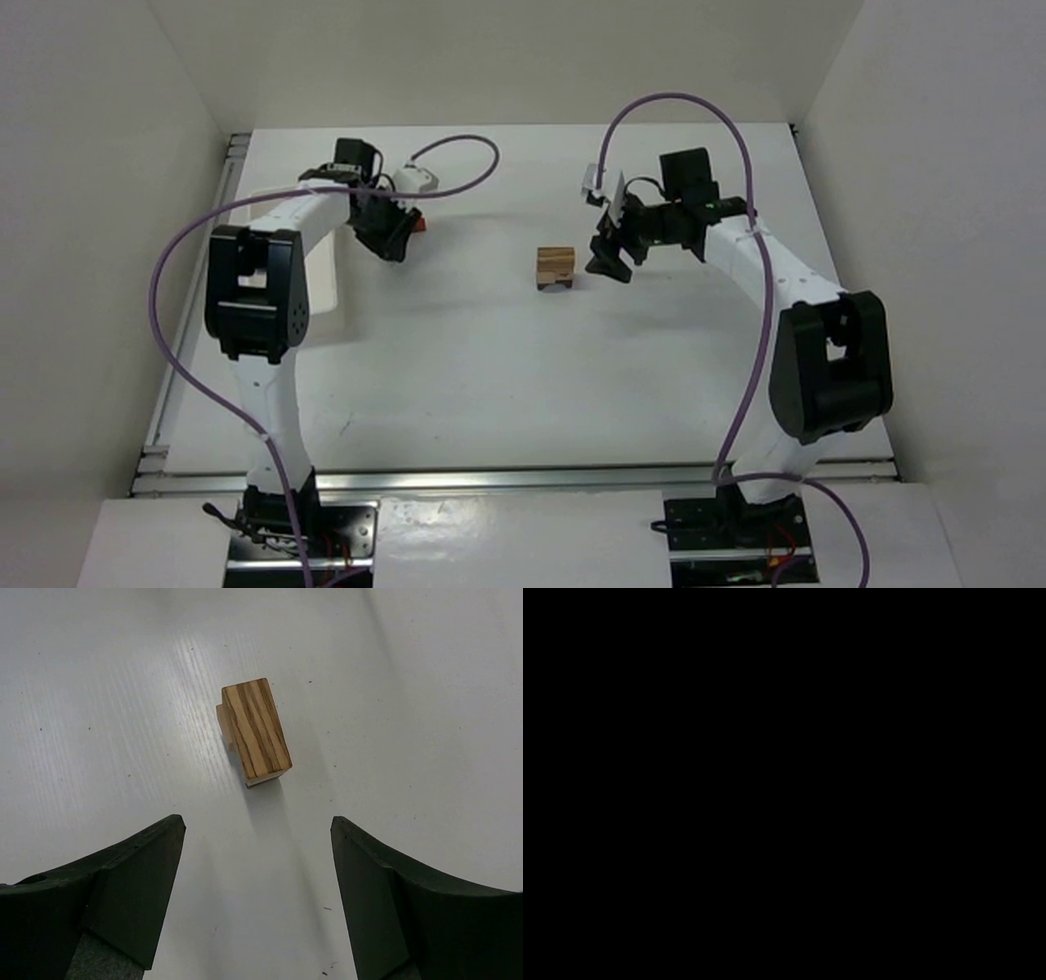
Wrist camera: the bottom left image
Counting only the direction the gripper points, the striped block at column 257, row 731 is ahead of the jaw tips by 6.9 cm.
